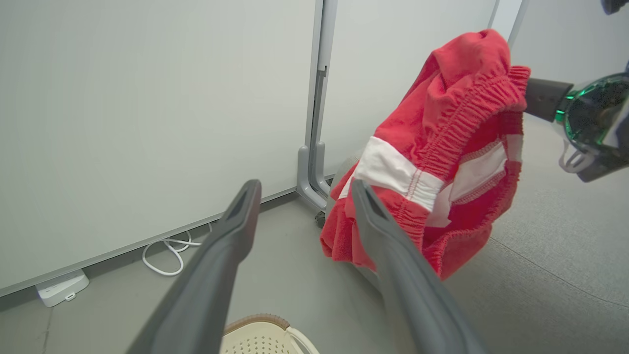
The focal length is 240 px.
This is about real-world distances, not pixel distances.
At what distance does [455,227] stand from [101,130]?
0.625 metres

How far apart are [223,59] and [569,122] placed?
1.978ft

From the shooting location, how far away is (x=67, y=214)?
0.490 meters

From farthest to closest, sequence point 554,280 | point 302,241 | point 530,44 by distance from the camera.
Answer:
point 530,44 > point 302,241 > point 554,280

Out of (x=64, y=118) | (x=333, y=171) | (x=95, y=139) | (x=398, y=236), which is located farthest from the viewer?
(x=333, y=171)

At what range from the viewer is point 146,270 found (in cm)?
63.1

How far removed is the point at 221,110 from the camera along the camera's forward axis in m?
0.607

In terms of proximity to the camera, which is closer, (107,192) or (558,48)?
(107,192)

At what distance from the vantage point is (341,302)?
0.605m

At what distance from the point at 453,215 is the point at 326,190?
0.725 meters

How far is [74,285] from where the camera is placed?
0.549 meters

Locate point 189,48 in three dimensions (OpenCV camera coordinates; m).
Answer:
(-0.269, -0.258, 0.507)

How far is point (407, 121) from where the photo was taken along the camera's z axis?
177 millimetres

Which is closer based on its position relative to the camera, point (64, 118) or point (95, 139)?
point (64, 118)

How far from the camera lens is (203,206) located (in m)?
0.694

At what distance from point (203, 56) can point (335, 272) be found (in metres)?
0.647

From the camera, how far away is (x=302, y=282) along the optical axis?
2.116 ft

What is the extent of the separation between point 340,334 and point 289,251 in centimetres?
26.9

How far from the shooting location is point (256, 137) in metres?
0.707

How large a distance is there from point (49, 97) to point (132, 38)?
0.592 feet

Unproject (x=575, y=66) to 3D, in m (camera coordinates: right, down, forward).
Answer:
(1.141, -0.450, 0.984)

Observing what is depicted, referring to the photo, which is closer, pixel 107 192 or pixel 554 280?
pixel 554 280

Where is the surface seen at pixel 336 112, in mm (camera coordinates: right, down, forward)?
(78, -204, 865)
